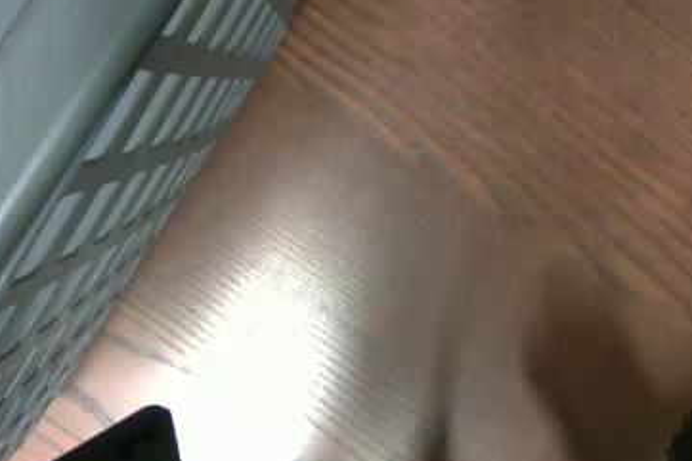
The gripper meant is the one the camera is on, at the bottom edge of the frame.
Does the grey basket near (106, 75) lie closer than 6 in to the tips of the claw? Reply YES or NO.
YES
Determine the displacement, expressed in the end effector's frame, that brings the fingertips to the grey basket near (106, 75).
left 2.2 in / up 1.8 in / forward 1.7 in
